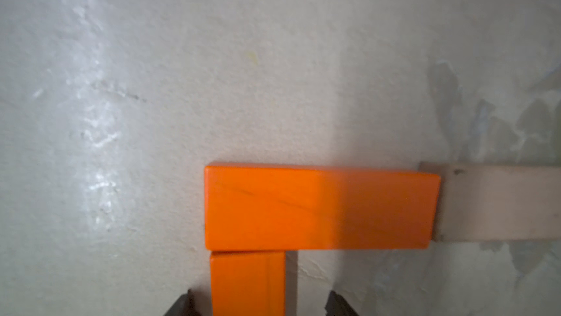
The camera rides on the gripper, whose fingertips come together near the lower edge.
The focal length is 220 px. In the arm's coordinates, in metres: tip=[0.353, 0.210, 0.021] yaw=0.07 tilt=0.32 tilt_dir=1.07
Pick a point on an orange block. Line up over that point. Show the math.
Orange block: at (274, 207)
Where the gripper would land: (262, 313)
Gap right in the picture: about 0.002 m
Gap up in the picture: about 0.046 m
Picture right, in the arm's axes = (cos(yaw), sin(yaw)) = (cos(0.07), sin(0.07)) = (0.998, 0.070)
Picture up, in the arm's axes = (-sin(yaw), cos(yaw)) = (-0.070, 0.998)
Move = gap right * picture right + gap up * picture up = 0.002 * (0.998, 0.070) + 0.046 * (-0.070, 0.998) = (-0.001, 0.046) m
Goal = tip + move = (0.353, 0.210) + (-0.001, 0.046) = (0.352, 0.256) m
Length of the move = sqrt((-0.001)^2 + 0.046^2) = 0.046 m
Lined up before moving (within 0.02 m)? 0.046 >= 0.02, so no
